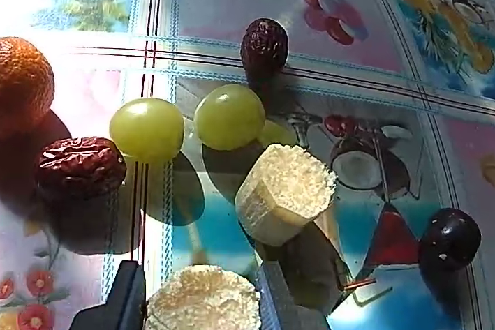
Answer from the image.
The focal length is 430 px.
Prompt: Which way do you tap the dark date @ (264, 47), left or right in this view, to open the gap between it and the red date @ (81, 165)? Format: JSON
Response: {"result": "right"}

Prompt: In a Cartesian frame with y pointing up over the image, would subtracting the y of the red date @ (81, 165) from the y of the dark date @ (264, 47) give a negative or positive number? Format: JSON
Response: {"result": "positive"}

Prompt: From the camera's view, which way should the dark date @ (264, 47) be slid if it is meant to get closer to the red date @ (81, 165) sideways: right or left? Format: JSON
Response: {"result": "left"}

